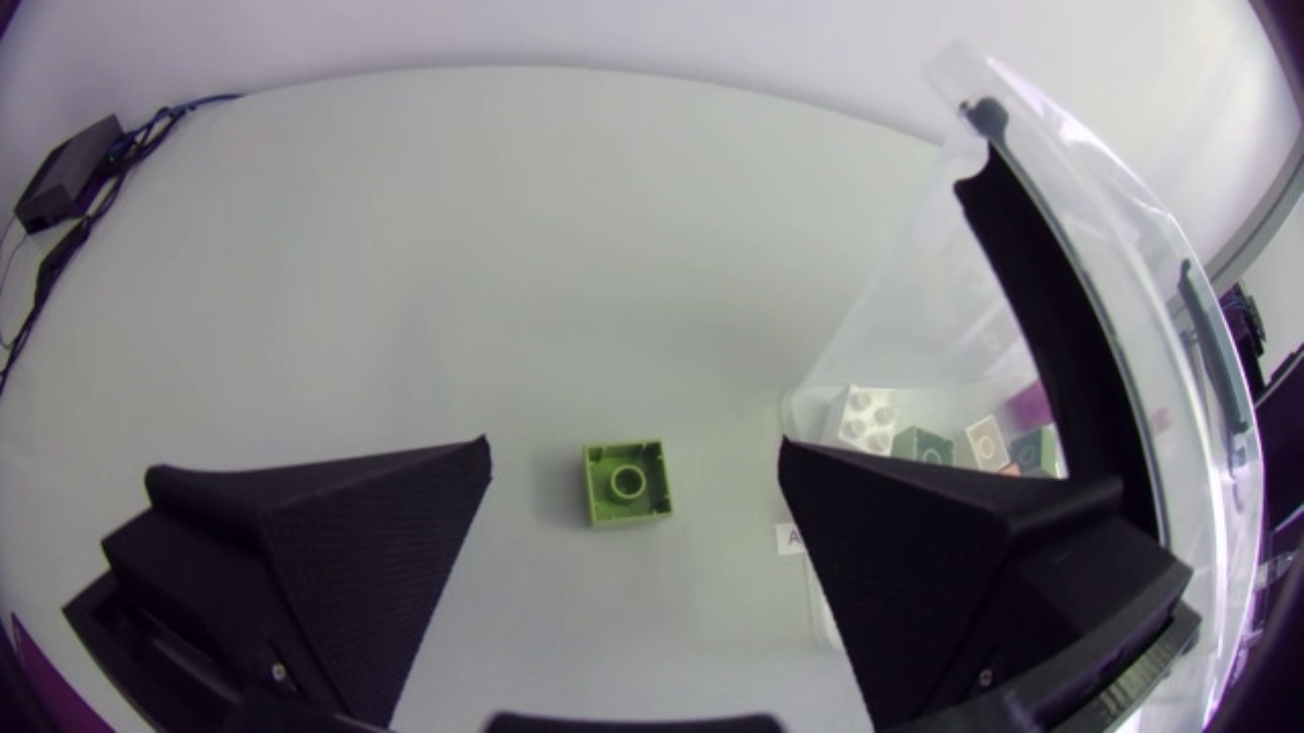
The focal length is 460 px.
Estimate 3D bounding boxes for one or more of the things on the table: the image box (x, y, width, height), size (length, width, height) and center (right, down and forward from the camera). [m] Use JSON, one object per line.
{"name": "green toy block", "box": [583, 442, 89, 83], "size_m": [0.031, 0.030, 0.026], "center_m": [-0.011, 0.048, 0.181]}

